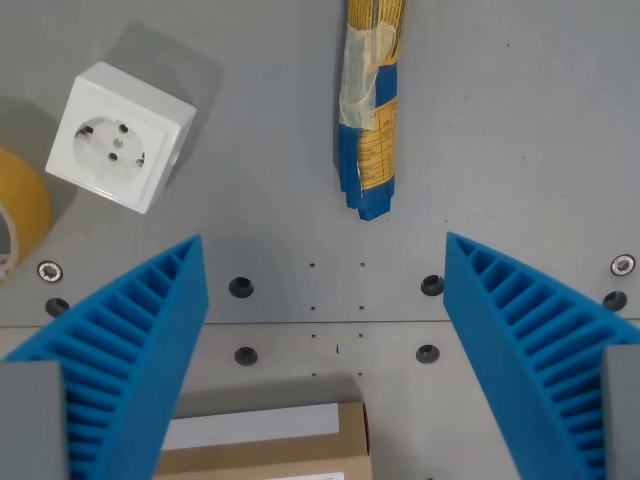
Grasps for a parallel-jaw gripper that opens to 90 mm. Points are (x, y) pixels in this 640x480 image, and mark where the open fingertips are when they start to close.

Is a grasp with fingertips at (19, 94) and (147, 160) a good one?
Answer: No

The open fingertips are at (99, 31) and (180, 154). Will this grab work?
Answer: No

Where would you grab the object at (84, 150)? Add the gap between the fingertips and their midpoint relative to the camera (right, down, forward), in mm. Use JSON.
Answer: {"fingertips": [[58, 105], [190, 166]], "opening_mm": 83, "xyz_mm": [-121, -67, 373]}

